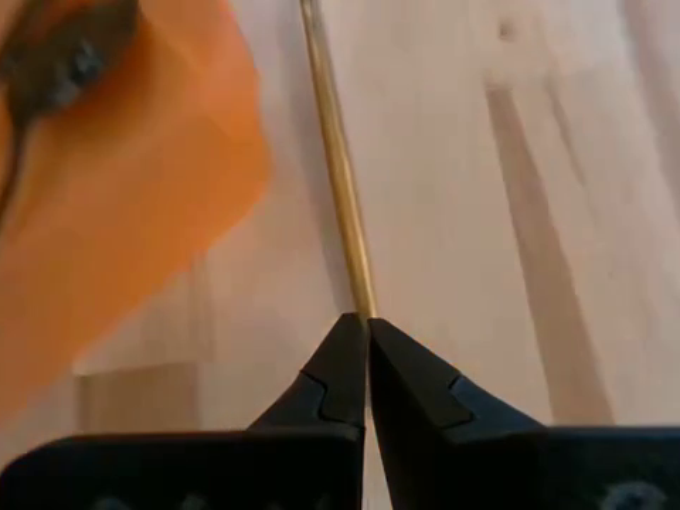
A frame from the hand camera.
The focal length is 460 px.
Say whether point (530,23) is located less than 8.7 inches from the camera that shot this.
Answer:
Yes
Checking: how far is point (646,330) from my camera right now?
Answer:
Approximately 4.9 inches
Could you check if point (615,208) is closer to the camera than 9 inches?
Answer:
Yes
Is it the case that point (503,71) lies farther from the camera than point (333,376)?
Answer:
Yes
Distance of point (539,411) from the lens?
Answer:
Approximately 4.9 inches
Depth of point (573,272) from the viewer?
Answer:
Approximately 5.1 inches
